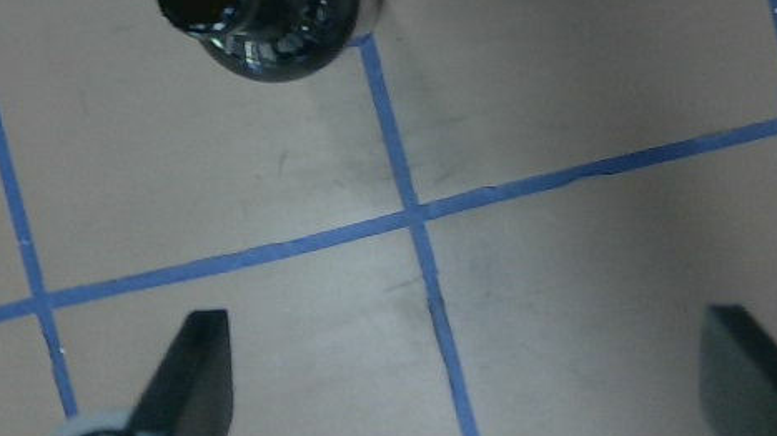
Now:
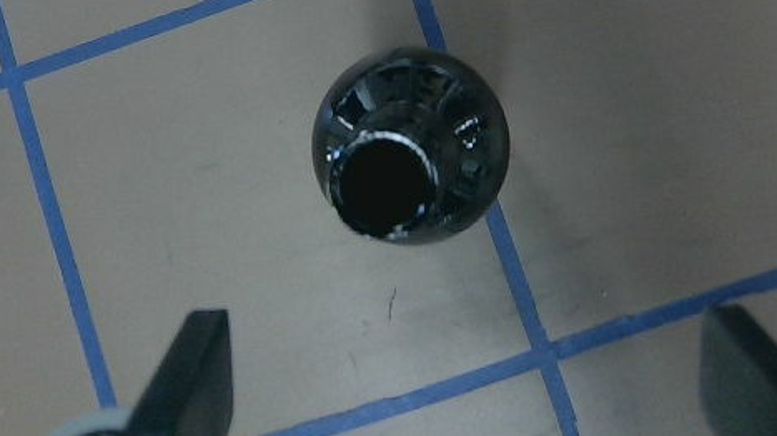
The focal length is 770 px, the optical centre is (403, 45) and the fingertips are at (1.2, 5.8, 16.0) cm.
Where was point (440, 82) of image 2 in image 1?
out of view
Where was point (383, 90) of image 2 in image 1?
out of view
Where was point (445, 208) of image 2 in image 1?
[302, 49]
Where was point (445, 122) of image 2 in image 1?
out of view
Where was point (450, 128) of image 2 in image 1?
out of view
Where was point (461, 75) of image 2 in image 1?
out of view
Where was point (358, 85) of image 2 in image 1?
out of view
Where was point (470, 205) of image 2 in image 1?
[320, 48]
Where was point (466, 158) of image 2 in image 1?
[320, 12]
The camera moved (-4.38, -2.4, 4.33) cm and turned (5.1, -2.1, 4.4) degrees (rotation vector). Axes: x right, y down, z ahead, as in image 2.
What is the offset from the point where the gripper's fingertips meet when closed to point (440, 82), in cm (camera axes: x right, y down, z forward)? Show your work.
In image 1: out of view, so can't triangulate
Estimated depth: about 27.6 cm
Right of the camera = (x - centre x) * depth / focal length = (440 - 403) * 27.6 / 770 = 1.3 cm
Down from the camera = (y - centre y) * depth / focal length = (82 - 45) * 27.6 / 770 = 1.3 cm
Offset = (right, down, depth) - fingertips = (1.3, 1.3, 27.6) - (1.2, 5.8, 16.0) = (0.1, -4.5, 11.6) cm
Between the fingers? no
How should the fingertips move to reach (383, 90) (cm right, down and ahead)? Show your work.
In image 1: out of view, so can't triangulate
Estimated depth: about 27.6 cm
Right of the camera = (x - centre x) * depth / focal length = (383 - 403) * 27.6 / 770 = -0.7 cm
Down from the camera = (y - centre y) * depth / focal length = (90 - 45) * 27.6 / 770 = 1.6 cm
Offset = (right, down, depth) - fingertips = (-0.7, 1.6, 27.6) - (1.2, 5.8, 16.0) = (-1.9, -4.2, 11.6) cm
Between the fingers? no
